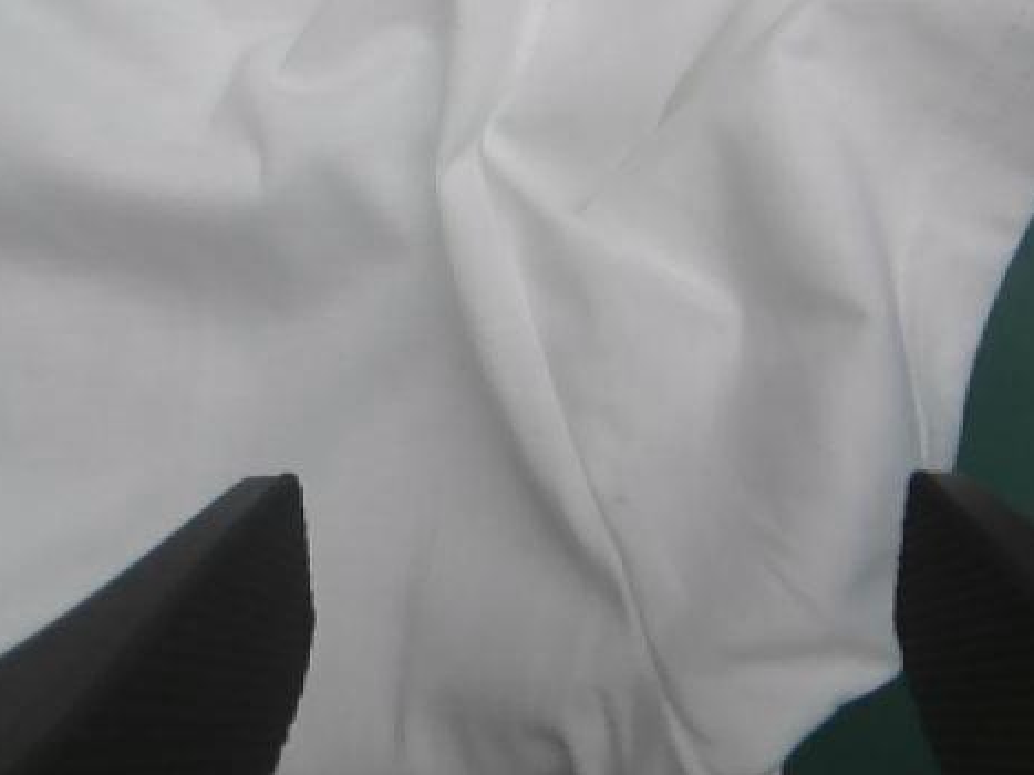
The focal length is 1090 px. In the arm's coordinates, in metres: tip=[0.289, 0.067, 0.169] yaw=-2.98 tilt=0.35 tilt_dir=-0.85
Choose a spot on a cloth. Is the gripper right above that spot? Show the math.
Cloth: at (534, 167)
Going straight down, the gripper lands at: (670, 419)
Error right in the picture ≈ -0.029 m
Error up in the picture ≈ 0.045 m
Picture right, in the arm's axes = (cos(yaw), sin(yaw)) = (cos(-2.98), sin(-2.98)) = (-0.987, -0.161)
Picture up, in the arm's axes = (-sin(yaw), cos(yaw)) = (0.161, -0.987)
Move = error right × picture right + error up × picture up = -0.029 × (-0.987, -0.161) + 0.045 × (0.161, -0.987) = (0.036, -0.040) m
Goal = tip + move = (0.289, 0.067) + (0.036, -0.040) = (0.325, 0.027) m
Length of the move = √(0.036² + (-0.040)²) = 0.054 m
Lined up (within 0.02 m)? 0.054 ≥ 0.02, so no
